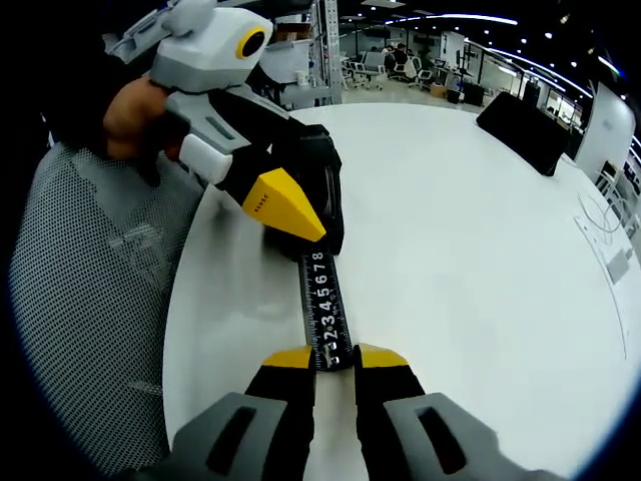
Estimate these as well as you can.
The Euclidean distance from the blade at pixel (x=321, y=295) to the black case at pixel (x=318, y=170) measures 78 mm.
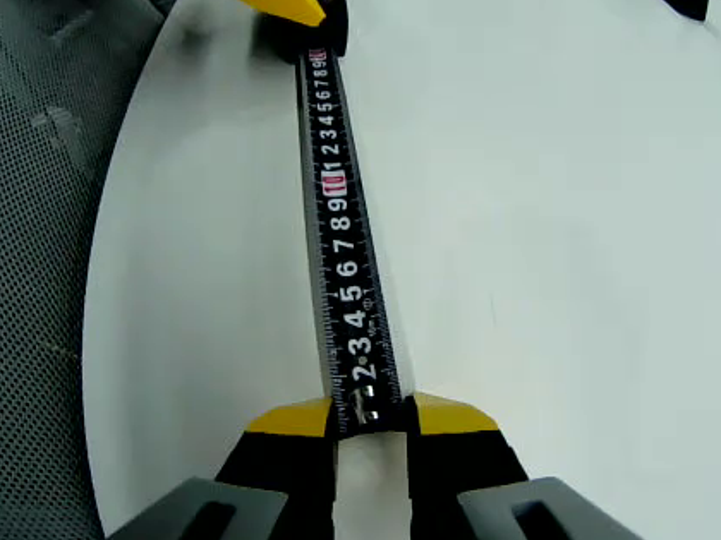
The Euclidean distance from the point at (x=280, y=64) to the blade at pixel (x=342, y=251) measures 143 mm.
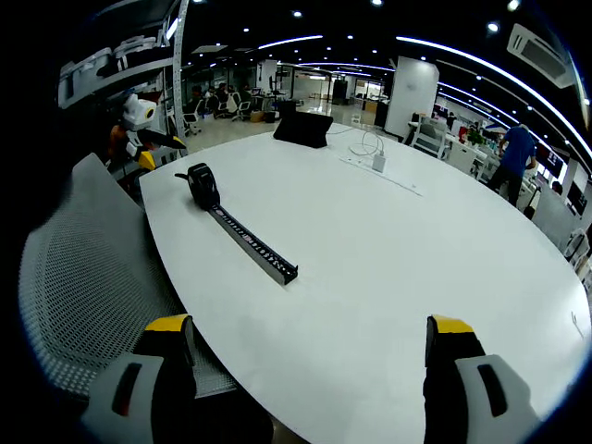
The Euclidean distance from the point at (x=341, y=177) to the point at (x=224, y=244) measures 361 mm.
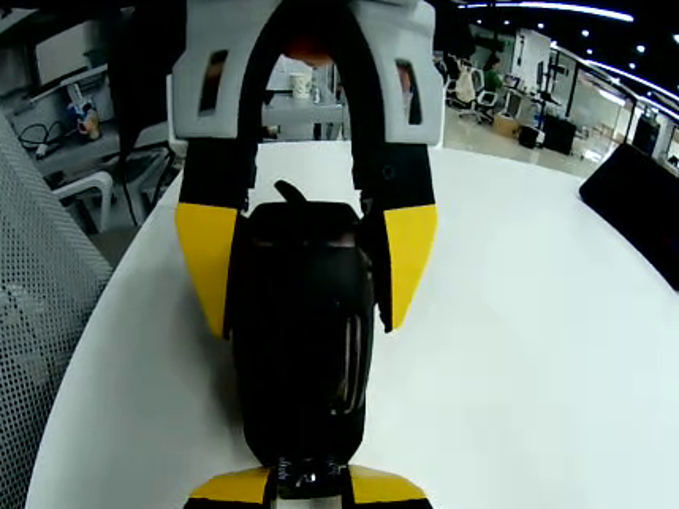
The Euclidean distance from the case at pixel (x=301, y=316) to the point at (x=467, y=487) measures 106 mm.
